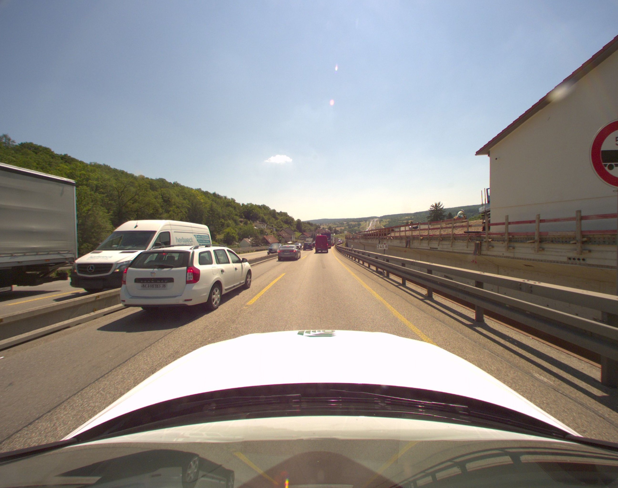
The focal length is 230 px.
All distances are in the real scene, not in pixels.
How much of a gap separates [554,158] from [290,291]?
255 inches

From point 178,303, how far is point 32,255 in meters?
6.94

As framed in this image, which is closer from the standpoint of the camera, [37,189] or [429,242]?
[37,189]

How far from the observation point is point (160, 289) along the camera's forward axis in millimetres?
4179

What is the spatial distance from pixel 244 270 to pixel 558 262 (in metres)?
12.2

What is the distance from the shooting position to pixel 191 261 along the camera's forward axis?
4.81m

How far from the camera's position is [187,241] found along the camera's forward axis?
10.2 m

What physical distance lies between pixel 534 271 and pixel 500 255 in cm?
151

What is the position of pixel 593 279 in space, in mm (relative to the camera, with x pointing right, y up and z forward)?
(10912, -1427, 9005)

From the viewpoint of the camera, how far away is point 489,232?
41.2ft

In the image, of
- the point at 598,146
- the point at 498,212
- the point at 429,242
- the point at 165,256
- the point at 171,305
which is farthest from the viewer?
the point at 429,242

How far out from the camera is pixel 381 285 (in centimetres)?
830

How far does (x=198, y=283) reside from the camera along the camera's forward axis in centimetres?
476

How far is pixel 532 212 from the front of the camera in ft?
35.5

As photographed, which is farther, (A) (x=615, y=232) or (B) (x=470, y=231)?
(B) (x=470, y=231)

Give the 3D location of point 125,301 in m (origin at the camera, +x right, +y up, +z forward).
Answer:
(-3.39, -1.04, 4.18)

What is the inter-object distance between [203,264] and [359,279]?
6.26m

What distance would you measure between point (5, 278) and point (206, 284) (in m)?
7.18

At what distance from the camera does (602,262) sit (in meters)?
7.81

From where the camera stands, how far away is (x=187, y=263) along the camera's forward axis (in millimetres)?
4639

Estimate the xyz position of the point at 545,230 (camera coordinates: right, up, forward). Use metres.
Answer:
(10.29, 0.53, 10.27)

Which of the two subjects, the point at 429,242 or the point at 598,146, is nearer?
the point at 598,146

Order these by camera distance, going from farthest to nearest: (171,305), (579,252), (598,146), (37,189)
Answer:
1. (579,252)
2. (37,189)
3. (171,305)
4. (598,146)
